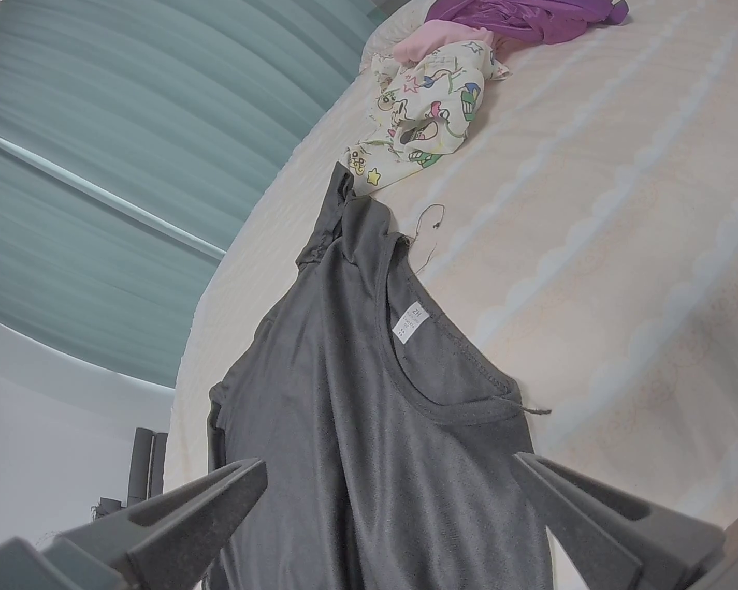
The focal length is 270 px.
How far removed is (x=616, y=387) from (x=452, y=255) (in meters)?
0.151

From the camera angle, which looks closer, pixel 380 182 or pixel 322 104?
pixel 380 182

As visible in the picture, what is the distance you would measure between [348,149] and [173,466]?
1.000 meters

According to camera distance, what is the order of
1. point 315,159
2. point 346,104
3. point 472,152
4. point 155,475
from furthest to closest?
1. point 155,475
2. point 346,104
3. point 315,159
4. point 472,152

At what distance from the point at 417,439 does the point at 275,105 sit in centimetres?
165.4

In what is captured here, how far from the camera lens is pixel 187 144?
1.214 metres

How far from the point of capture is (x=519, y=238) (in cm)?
17.8

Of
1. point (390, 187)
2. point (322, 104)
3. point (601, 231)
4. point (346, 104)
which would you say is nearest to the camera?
point (601, 231)

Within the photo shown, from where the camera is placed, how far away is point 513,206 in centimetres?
19.1

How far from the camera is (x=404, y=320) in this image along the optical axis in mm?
217

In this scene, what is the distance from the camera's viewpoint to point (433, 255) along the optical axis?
0.232m

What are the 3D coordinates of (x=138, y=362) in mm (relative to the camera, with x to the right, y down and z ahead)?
(-2030, 522, 1868)

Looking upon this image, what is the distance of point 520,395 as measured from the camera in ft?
0.421

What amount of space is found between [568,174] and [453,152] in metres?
0.138

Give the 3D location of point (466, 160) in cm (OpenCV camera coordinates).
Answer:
(9.8, -14.0, 25.3)

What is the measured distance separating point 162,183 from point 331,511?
1.790m

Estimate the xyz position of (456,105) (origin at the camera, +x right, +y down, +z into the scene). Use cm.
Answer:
(8.5, -19.3, 23.6)

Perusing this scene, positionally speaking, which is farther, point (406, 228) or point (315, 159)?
point (315, 159)

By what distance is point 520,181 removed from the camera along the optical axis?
7.71 inches

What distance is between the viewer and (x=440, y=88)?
249mm

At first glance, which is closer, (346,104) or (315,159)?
(315,159)

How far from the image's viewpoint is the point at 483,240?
0.200 m

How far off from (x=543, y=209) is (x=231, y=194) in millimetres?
1688
